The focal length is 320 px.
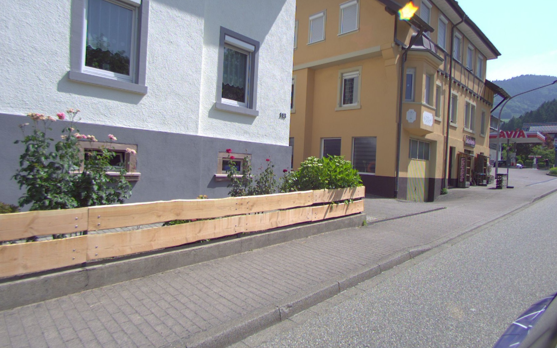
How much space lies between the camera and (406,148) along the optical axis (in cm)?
1363

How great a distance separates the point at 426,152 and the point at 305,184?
1206 cm

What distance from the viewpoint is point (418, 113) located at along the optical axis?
13.4m

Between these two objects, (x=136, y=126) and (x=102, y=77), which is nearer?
(x=102, y=77)

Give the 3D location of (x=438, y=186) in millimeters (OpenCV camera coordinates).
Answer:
(7873, 556, 16374)

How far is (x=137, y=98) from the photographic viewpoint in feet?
18.8

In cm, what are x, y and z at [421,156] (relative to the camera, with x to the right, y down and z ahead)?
(664, -79, 1541)

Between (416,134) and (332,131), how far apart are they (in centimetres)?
362

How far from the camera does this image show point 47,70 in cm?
473

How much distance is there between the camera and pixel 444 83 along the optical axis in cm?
1651

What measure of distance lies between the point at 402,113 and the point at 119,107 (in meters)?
11.1

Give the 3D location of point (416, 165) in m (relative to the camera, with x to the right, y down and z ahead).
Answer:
(6.26, -0.36, 15.04)

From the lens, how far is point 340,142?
49.2 feet

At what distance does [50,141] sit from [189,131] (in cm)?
292

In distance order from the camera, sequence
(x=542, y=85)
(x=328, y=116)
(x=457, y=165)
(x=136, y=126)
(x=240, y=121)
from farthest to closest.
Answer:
1. (x=542, y=85)
2. (x=457, y=165)
3. (x=328, y=116)
4. (x=240, y=121)
5. (x=136, y=126)

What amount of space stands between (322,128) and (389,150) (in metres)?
3.50

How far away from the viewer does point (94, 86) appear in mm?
5216

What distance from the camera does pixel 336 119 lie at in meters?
14.9

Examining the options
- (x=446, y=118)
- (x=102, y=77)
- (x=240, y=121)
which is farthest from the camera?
(x=446, y=118)

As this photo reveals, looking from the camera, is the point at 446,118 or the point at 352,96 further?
the point at 352,96

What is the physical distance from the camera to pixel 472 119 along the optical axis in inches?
794

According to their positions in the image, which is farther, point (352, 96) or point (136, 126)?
point (352, 96)

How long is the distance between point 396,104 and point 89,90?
1114cm
